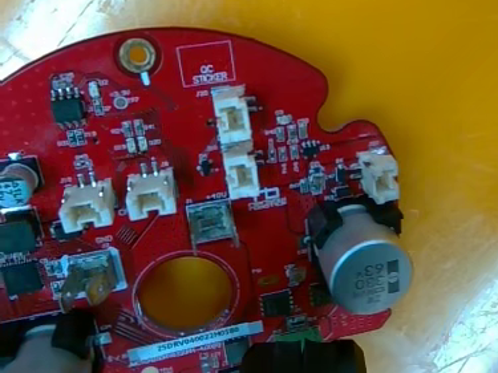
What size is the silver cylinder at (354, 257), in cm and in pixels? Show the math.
Real size ≈ 1.7 cm
Edge pixels: (329, 236), (400, 296)
Size in pixels = √((400 − 329)² + (296 − 236)²) = 93 px
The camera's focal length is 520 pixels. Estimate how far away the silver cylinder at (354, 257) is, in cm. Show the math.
Depth = focal length × real size / size in pixels = 520 × 1.7 / 93 = 9.5 cm
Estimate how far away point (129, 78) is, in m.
0.089
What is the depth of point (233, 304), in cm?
10.4
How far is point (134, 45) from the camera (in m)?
0.088
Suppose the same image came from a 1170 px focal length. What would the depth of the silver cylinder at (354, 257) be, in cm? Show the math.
Depth = focal length × real size / size in pixels = 1170 × 1.7 / 93 = 21.4 cm
